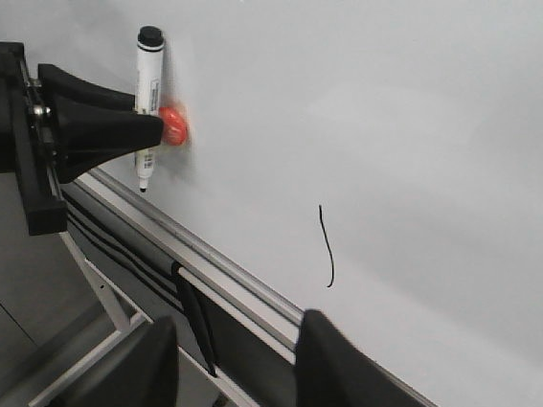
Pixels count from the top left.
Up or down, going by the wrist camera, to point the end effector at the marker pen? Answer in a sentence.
To face the marker pen head-on, the arm should shift in its camera frame up.
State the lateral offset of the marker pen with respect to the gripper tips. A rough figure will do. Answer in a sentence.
Lining my fingers up with the marker pen takes a sideways move of 5 cm to the left.
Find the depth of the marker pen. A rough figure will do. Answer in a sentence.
From where the picture was taken, the marker pen is about 28 cm away.
